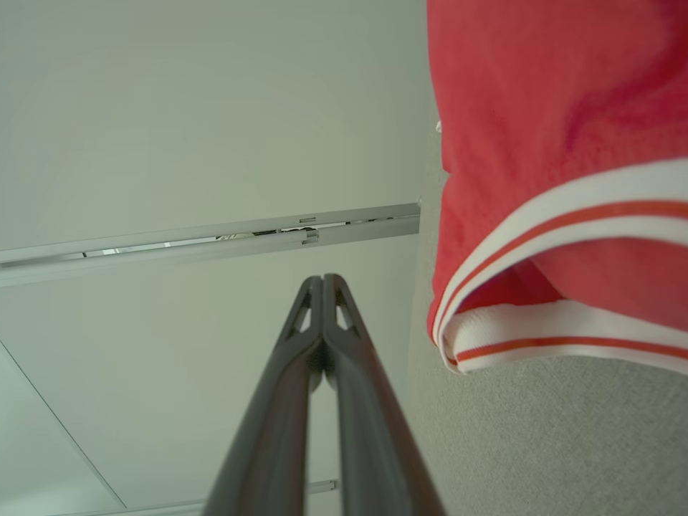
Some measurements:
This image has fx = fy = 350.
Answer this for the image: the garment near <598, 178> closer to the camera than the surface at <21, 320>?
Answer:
yep
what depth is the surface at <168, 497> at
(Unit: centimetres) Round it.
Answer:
approx. 119 centimetres
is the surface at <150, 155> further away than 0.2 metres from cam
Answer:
yep
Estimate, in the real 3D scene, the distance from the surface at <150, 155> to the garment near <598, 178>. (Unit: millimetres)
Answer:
approx. 693 millimetres
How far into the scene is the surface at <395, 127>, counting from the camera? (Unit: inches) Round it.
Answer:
approx. 27 inches
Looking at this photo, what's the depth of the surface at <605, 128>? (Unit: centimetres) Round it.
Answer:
approx. 9 centimetres
